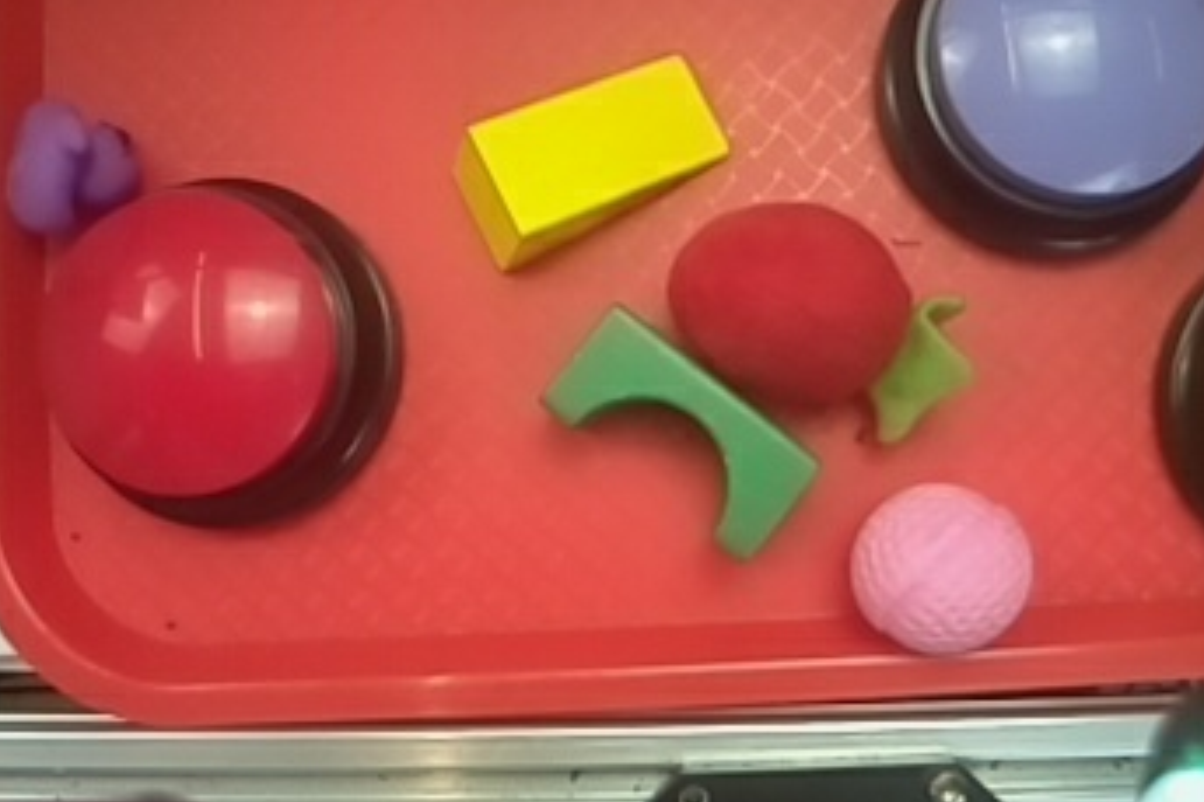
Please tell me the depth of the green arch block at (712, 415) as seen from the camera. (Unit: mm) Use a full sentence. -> The distance between the lens and the green arch block at (712, 415) is 264 mm.
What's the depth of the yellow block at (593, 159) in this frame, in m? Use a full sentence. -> The estimated depth of the yellow block at (593, 159) from the camera is 0.279 m.
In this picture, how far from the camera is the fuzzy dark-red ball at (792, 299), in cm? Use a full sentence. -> Along the camera's viewing axis, the fuzzy dark-red ball at (792, 299) is 25.5 cm out.
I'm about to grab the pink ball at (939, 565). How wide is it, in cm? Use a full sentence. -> Measured across, the pink ball at (939, 565) comes to 4.0 cm.
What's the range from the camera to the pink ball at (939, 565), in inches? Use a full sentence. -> The pink ball at (939, 565) has a depth from the camera of 10.3 in.
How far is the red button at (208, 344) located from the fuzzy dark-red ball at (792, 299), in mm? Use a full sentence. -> The direct distance between the red button at (208, 344) and the fuzzy dark-red ball at (792, 299) works out to 131 mm.
